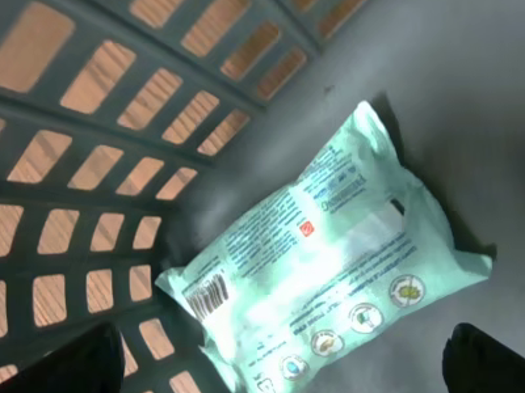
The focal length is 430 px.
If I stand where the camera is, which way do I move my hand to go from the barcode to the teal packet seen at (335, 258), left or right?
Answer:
right
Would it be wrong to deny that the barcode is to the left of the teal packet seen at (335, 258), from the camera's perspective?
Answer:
yes
